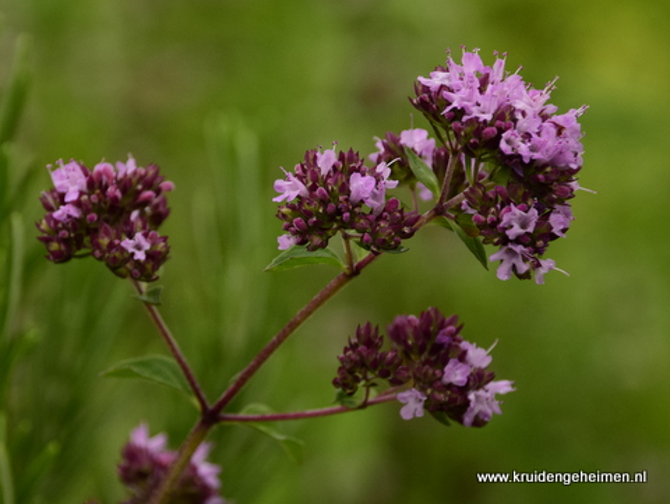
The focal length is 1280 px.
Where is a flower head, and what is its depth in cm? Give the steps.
Pixel: (425, 369)
Edges: (345, 346), (511, 390)
Size in pixels = √((511 − 345)² + (390 − 346)²) = 172 px
Physical size ≈ 2.3 cm
Depth = focal length × physical size ÷ size in pixels = 1280 × 2.3 ÷ 172 = 17.1 cm
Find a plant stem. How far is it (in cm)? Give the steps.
Pixel: (306, 412)
Edges: (219, 420), (394, 398)
Size in pixels = √((394 − 219)² + (420 − 398)²) = 176 px
Physical size ≈ 2.4 cm
Depth = focal length × physical size ÷ size in pixels = 1280 × 2.4 ÷ 176 = 17.5 cm
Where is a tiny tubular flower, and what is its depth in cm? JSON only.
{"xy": [486, 402], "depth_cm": 17.3}
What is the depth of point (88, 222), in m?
0.18
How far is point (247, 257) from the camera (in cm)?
23.0
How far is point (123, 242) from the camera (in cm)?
17.1
